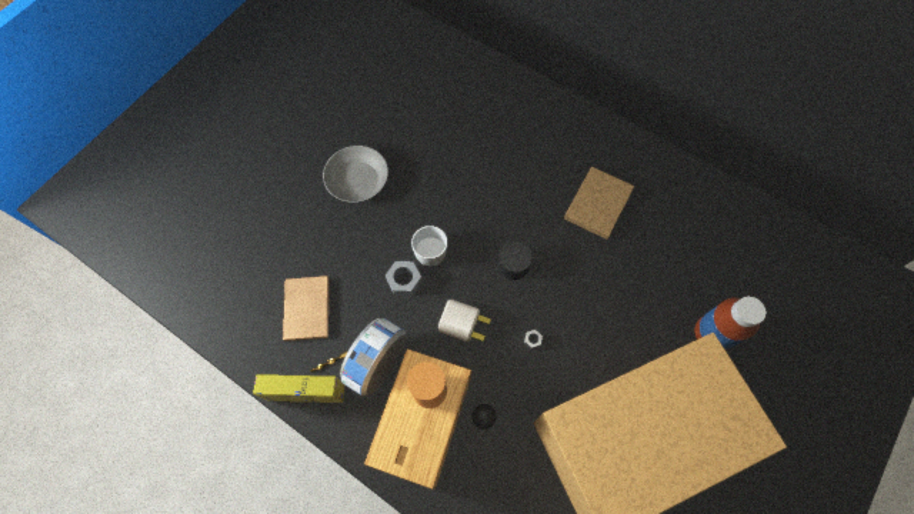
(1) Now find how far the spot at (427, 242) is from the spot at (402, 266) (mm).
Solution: 53
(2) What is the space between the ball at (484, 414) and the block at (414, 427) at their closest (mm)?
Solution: 14
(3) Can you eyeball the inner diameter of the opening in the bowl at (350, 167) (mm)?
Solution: 84
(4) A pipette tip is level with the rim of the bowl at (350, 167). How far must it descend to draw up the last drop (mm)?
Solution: 17
